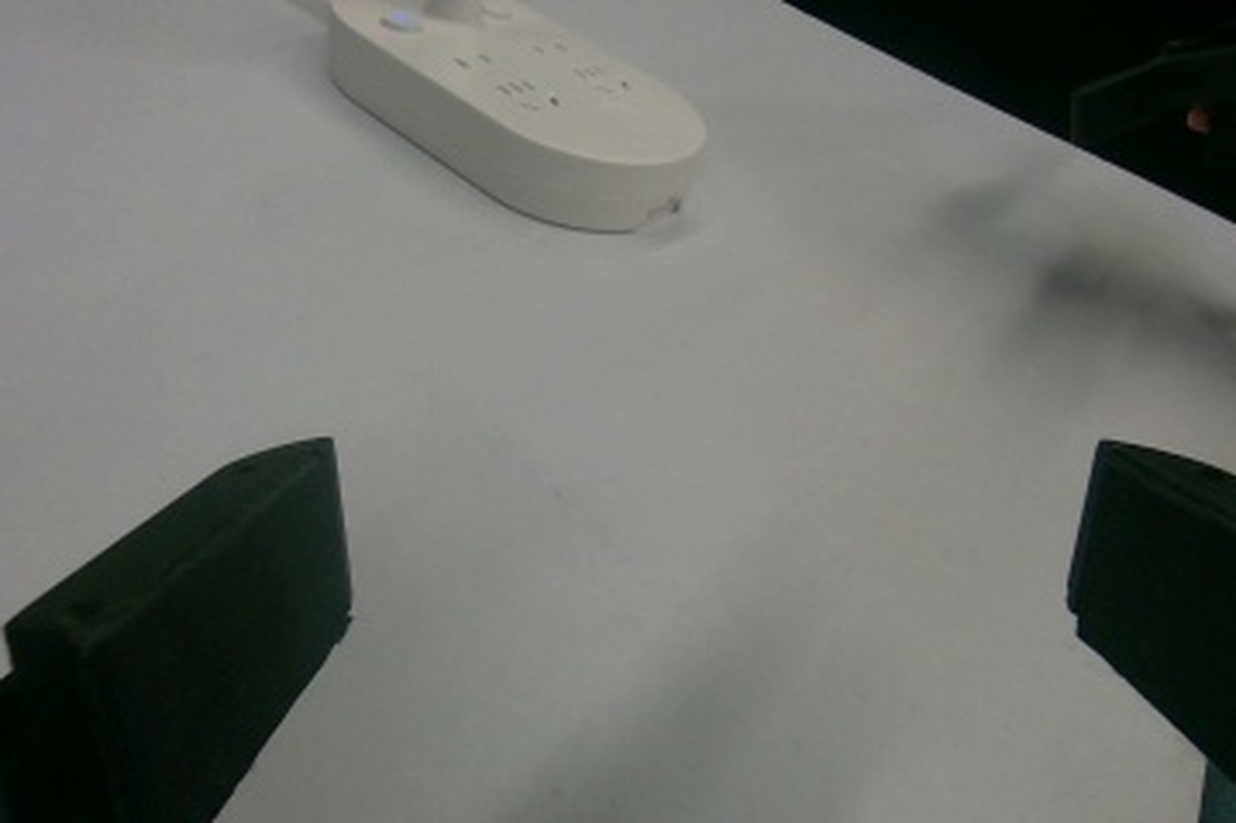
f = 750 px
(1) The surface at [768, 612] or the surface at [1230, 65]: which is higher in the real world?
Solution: It's the surface at [1230, 65].
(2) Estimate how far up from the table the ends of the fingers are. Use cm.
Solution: I'd estimate 7.4 centimetres.
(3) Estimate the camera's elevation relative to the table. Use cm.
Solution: It's 15.5 centimetres up.
